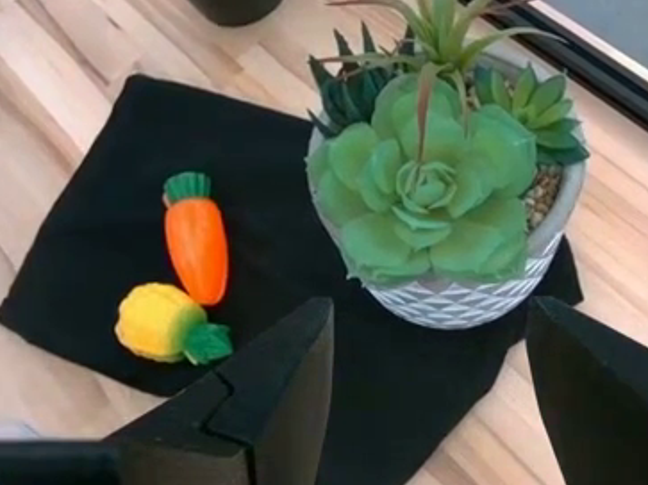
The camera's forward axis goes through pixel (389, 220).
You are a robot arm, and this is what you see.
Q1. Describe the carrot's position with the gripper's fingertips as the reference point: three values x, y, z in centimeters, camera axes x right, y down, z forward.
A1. (-14.0, -2.1, 28.2)

